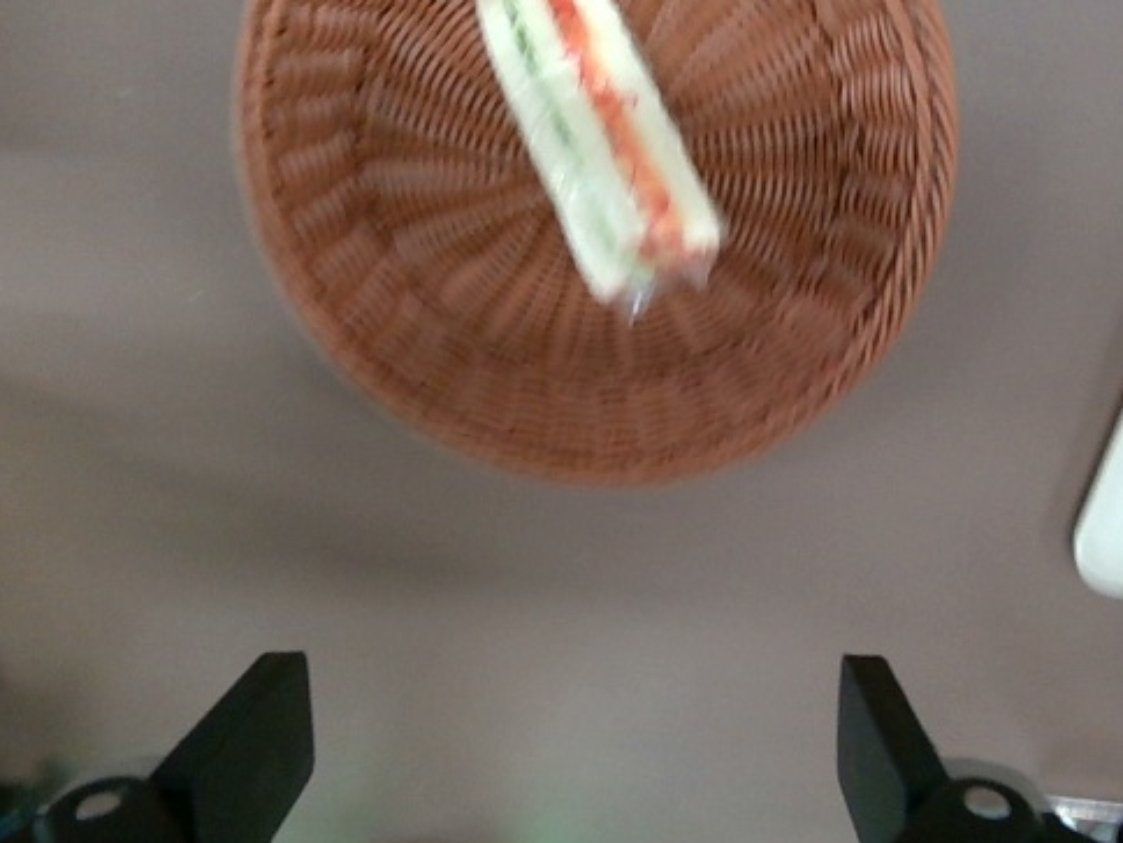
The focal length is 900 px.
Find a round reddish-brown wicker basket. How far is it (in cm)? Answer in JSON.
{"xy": [778, 5], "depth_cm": 37.8}
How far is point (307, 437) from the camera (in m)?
0.484
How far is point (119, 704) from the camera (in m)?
0.571
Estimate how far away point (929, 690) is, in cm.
54.7
